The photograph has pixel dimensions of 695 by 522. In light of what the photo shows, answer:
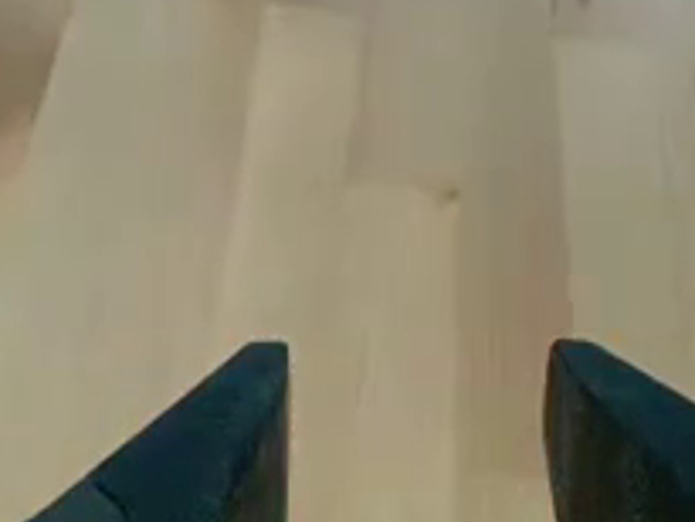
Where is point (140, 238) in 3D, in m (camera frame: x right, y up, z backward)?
(-0.086, 0.009, -0.452)

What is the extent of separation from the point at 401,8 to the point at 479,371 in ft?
0.66

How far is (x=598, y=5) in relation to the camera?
55.2cm

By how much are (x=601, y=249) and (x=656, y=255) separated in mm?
23

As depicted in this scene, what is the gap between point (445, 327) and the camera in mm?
440

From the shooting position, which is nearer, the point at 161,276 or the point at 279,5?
the point at 161,276

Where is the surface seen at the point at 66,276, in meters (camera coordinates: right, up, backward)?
(-0.113, -0.006, -0.438)

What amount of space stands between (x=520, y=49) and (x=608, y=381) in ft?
1.49

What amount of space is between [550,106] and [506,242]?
8.2 cm

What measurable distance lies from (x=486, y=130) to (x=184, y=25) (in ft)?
0.50

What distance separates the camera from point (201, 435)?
0.273ft

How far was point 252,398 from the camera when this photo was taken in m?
0.09

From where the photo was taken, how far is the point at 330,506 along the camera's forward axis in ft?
1.30

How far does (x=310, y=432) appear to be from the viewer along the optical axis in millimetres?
411

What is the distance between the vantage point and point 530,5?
548mm

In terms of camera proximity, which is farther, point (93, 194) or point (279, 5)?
point (279, 5)

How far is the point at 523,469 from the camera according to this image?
0.41 metres

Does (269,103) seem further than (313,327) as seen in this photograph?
Yes

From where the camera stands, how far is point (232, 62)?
0.51m

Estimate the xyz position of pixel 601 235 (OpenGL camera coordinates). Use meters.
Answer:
(0.108, 0.011, -0.471)

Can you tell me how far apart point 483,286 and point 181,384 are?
0.13 metres
